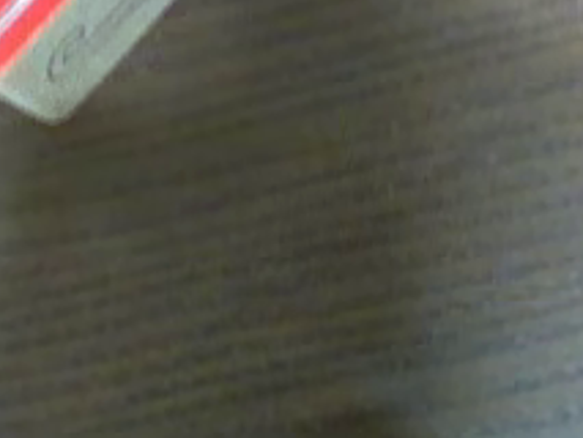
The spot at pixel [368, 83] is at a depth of 12.8cm.
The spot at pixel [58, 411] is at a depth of 12.6cm.
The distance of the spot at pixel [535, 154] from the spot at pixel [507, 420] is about 3.6cm.
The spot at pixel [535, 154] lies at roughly 12.8cm from the camera.
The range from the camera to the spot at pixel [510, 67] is 12.8cm.
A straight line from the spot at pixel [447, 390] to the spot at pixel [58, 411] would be 5.5cm long.
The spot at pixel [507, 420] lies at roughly 12.6cm from the camera.
